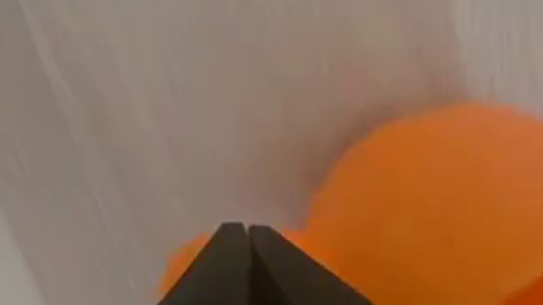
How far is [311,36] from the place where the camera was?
14.7cm

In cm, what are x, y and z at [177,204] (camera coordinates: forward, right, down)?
(15.7, -2.5, 1.4)

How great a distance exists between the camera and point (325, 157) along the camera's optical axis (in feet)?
0.515

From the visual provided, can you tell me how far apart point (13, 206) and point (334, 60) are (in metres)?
0.111

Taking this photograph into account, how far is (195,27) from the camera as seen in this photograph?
143mm

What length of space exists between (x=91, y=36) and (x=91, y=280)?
77mm

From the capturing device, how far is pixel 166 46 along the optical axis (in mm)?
143

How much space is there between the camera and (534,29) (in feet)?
0.501

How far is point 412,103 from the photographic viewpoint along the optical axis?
0.508 feet

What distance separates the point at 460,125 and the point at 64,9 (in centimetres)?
10.1

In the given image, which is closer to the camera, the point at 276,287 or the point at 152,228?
the point at 276,287

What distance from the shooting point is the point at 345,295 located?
8.1 cm

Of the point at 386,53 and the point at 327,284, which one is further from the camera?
the point at 386,53

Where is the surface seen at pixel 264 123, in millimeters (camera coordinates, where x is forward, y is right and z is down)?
(152, -2, -7)

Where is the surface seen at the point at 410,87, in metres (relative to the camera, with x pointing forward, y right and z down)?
(0.154, 0.034, -0.016)

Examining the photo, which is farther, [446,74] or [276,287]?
[446,74]

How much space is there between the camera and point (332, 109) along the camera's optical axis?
153 millimetres

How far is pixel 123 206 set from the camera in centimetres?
15.6

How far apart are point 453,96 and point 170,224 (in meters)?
0.080

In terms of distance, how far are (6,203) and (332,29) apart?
0.118 m

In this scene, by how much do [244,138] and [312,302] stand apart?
0.079 metres
